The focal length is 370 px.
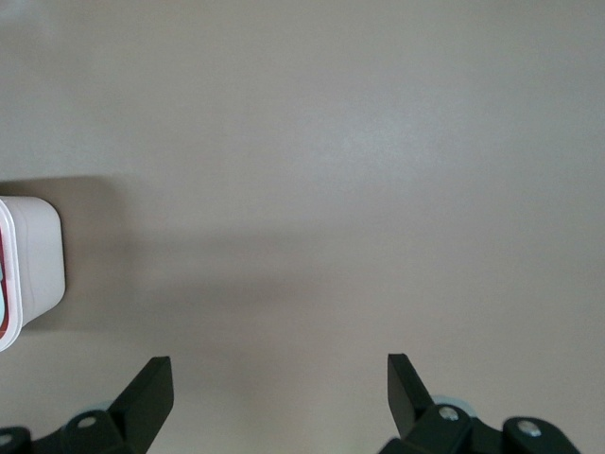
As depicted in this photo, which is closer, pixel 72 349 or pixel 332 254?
pixel 332 254

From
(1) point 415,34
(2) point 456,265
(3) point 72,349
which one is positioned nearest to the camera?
(1) point 415,34

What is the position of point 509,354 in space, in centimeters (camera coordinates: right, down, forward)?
(35.4, 21.8, 62.9)

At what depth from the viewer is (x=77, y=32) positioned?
0.583 m

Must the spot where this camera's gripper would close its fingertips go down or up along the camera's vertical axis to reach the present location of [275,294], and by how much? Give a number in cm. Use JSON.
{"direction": "down", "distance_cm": 5.4}

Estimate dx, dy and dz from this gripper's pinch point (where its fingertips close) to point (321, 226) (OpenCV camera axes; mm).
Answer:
(39, -63, 447)

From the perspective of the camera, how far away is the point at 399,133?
587 millimetres

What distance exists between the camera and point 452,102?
0.577m

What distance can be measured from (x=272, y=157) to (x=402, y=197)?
0.727ft

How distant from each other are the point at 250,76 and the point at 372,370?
538mm

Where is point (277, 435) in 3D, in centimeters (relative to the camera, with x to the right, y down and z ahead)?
(-5.0, 37.9, 66.5)

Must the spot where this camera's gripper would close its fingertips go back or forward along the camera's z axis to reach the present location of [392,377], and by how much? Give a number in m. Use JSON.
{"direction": "back", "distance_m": 0.024}

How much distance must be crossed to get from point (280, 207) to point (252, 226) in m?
0.056

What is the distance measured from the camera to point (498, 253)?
60.7cm

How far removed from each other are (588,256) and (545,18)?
385 millimetres

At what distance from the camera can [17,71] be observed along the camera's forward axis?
594 mm

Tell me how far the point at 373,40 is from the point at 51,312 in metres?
0.721

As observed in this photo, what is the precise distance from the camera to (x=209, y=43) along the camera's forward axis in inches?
22.77

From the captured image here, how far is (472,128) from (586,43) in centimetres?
20.8

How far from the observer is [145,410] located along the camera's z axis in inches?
4.98

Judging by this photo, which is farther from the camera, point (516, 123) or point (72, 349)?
point (72, 349)

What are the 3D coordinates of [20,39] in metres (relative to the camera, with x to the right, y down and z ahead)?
(-0.460, -0.306, 0.587)

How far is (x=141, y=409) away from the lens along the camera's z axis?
0.401 feet

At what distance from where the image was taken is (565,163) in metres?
0.583

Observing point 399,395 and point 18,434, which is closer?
point 18,434

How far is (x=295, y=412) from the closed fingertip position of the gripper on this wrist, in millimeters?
564

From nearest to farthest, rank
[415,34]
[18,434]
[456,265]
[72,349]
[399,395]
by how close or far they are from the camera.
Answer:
[18,434] → [399,395] → [415,34] → [456,265] → [72,349]
